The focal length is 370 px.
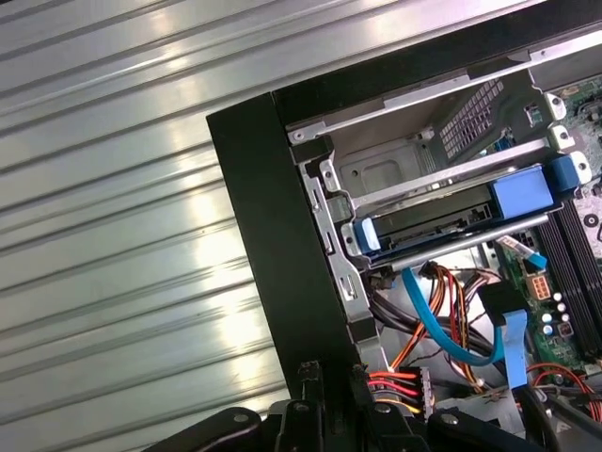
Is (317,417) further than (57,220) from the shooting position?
No

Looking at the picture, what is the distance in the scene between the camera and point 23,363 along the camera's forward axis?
363 mm

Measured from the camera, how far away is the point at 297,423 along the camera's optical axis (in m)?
0.102

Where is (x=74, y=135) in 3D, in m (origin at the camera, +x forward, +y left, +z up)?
(0.378, 0.232, 0.098)

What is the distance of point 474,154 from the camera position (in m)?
0.284

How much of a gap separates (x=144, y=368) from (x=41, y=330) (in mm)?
112

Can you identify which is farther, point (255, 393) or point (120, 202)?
point (120, 202)

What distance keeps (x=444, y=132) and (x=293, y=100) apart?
18.9 cm

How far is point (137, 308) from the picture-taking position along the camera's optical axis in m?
0.361

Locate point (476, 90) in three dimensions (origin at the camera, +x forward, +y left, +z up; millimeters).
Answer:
(251, -120, 95)

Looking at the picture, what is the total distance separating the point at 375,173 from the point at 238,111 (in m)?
0.196

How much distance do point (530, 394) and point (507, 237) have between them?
110 millimetres

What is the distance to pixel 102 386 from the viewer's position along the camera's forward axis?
0.356 metres

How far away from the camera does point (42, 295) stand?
36.7cm

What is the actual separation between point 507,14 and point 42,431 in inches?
19.48

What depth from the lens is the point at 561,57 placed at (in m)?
0.189

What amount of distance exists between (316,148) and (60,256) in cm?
31.6

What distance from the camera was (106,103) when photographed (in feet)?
1.244

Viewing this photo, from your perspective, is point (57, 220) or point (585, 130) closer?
point (585, 130)

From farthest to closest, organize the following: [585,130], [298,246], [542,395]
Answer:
1. [585,130]
2. [542,395]
3. [298,246]

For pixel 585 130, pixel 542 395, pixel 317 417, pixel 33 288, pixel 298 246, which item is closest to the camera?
pixel 317 417

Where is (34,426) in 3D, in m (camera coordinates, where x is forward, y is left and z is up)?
(0.357, 0.258, -0.189)

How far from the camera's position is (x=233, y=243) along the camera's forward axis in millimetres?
363
